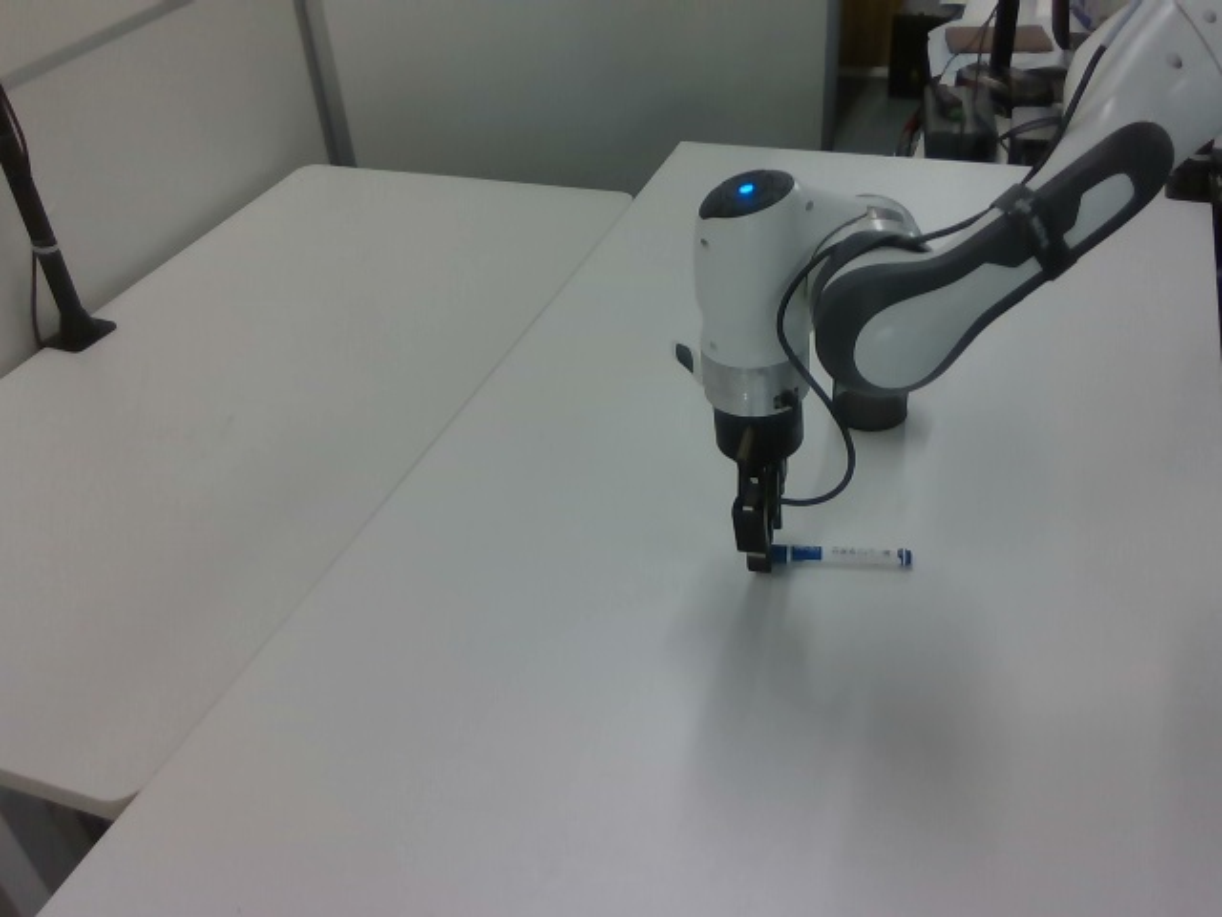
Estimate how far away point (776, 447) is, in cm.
95.5
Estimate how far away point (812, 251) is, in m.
0.87
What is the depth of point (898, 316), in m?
0.78
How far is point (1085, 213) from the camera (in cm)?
76.2
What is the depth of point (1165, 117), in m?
0.76
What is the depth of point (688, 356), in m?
0.97
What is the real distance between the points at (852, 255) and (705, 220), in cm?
10.9
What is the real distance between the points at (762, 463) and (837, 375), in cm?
15.6
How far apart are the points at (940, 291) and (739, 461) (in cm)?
24.9
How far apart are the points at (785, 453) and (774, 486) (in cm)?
4.2
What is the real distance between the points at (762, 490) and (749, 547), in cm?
5.5
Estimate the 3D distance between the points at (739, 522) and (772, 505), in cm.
4.5
